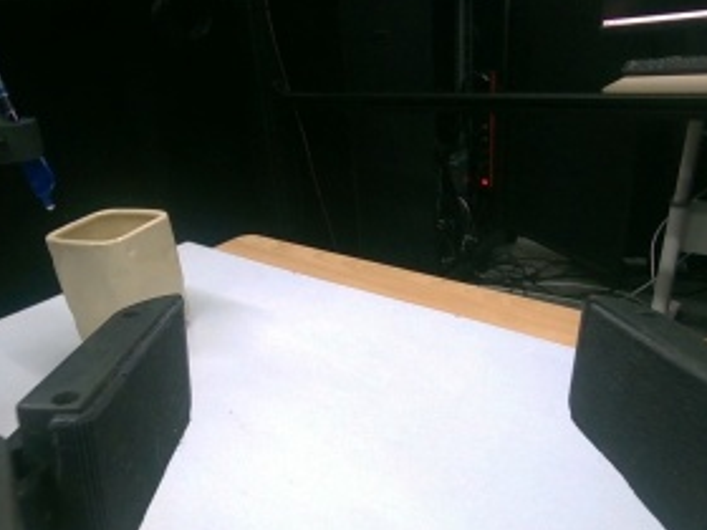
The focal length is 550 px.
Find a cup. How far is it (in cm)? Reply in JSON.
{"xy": [112, 251], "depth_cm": 43.2}
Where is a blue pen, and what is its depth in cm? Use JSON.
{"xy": [39, 172], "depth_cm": 36.8}
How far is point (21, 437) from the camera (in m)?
0.07
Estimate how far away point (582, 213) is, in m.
1.83
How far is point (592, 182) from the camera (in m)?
1.76
